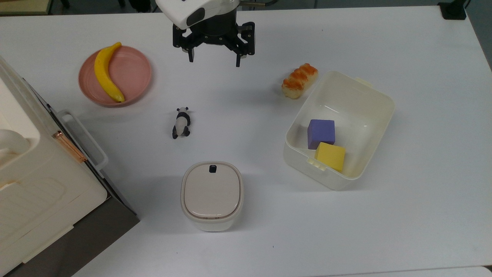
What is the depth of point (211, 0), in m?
0.484
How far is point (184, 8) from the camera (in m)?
0.481
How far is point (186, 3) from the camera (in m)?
0.481
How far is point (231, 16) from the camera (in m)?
0.547
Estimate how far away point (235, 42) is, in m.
0.629
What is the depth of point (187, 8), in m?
0.480
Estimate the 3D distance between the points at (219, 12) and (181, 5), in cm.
6.0
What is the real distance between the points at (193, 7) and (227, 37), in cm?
13.4
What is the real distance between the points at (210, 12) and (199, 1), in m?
0.028
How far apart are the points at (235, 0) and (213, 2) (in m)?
0.040
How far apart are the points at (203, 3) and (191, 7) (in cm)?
1.7
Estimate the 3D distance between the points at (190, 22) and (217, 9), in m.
0.044
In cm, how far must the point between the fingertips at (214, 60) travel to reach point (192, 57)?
4.5
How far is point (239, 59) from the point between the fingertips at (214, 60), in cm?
5.4
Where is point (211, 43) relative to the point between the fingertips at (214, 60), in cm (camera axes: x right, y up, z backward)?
0.0, 1.6, 6.3
